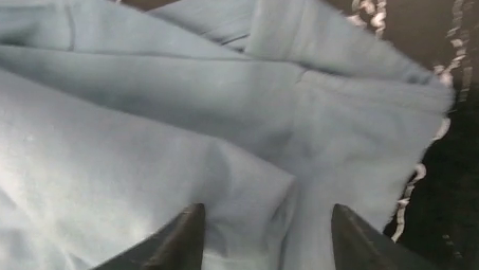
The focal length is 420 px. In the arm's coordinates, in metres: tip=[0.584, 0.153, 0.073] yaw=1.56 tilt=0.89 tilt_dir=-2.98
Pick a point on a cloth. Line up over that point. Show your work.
Cloth: pixel (88, 114)
Where the gripper would land: (271, 212)
Offset right in the picture ≈ -0.072 m
Offset up in the picture ≈ 0.038 m
Picture right, in the arm's axes = (cos(yaw), sin(yaw)) = (cos(1.56), sin(1.56)) = (0.011, 1.000)
Picture up, in the arm's axes = (-sin(yaw), cos(yaw)) = (-1.000, 0.011)
Move = offset right × picture right + offset up × picture up = -0.072 × (0.011, 1.000) + 0.038 × (-1.000, 0.011) = (-0.039, -0.072) m
New position = tip + move = (0.584, 0.153) + (-0.039, -0.072) = (0.545, 0.081) m
Length of the move = √((-0.039)² + (-0.072)²) = 0.082 m
Lined up to begin with (within 0.02 m)? 0.082 ≥ 0.02, so no
